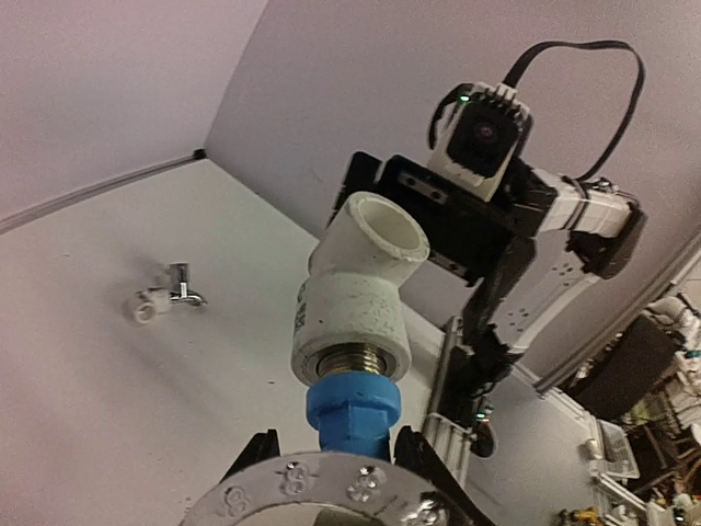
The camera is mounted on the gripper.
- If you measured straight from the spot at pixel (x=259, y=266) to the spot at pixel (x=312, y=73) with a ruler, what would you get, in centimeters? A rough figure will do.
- 42 centimeters
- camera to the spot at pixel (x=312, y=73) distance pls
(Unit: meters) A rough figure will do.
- 0.72 meters
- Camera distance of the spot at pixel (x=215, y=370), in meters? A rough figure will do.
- 0.47 meters
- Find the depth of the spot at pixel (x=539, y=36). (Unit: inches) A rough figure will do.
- 21 inches
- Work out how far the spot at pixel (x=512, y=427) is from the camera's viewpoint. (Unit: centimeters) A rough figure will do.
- 66 centimeters
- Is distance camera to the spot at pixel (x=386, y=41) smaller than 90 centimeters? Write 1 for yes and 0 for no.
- 1
